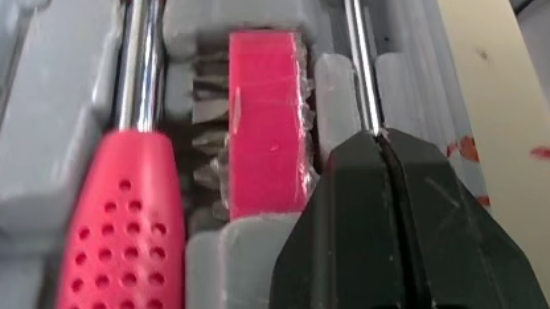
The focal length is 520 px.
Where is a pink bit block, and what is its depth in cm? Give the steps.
Pixel: (269, 123)
Opposite edges: (228, 125), (306, 123)
Size in the image = √((306 − 228)² + (125 − 123)²) = 78 px
Real size ≈ 1.6 cm
Depth = focal length × real size / size in the image = 520 × 1.6 / 78 = 10.7 cm
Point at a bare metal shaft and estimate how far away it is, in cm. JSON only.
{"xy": [353, 4], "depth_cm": 12.8}
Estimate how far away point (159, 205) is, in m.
0.098
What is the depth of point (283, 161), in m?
0.104
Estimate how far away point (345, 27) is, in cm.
12.7
